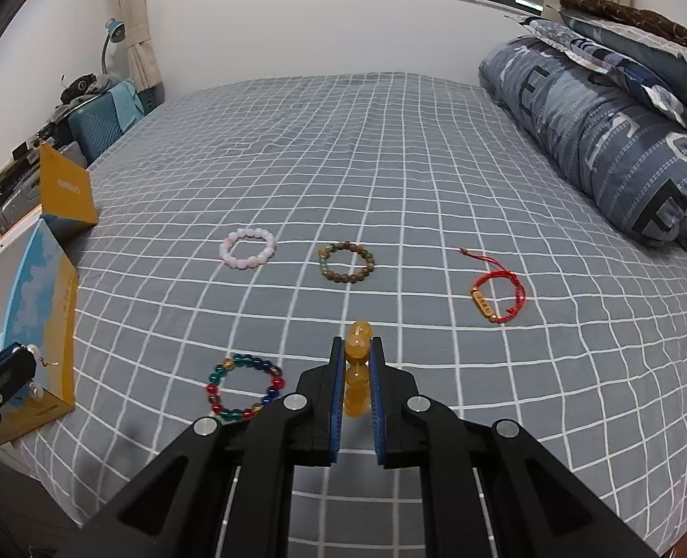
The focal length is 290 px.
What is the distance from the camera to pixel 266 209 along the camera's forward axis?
1.293 feet

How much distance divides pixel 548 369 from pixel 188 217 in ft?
1.632

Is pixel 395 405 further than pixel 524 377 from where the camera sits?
No

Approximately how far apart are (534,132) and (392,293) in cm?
67.8

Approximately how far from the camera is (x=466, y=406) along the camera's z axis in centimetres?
19.6

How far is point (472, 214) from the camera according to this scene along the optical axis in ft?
1.209

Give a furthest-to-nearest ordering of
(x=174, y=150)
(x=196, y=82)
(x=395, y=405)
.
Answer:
(x=196, y=82)
(x=174, y=150)
(x=395, y=405)

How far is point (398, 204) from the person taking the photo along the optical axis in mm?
390

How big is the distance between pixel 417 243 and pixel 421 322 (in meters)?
0.111

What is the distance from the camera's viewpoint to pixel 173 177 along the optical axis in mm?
515

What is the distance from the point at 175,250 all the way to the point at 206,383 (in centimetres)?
20.5

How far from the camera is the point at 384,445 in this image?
62mm

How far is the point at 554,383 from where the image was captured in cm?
19.2

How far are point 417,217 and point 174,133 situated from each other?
0.848 meters

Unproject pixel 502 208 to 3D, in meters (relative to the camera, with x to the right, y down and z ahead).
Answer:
(0.240, -0.107, 0.380)

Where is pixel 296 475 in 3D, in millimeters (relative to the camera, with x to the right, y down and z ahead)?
(-35, 138, 167)

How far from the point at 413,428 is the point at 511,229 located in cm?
36.1

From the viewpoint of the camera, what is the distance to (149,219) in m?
0.400

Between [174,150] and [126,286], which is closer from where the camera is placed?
[126,286]

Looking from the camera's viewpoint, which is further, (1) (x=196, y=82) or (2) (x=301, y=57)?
(1) (x=196, y=82)

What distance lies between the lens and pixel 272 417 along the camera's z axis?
0.219 feet

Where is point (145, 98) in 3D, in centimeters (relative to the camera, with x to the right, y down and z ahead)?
(-95.1, -83.6, 91.3)

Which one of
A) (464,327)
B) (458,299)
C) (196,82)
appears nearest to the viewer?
(464,327)
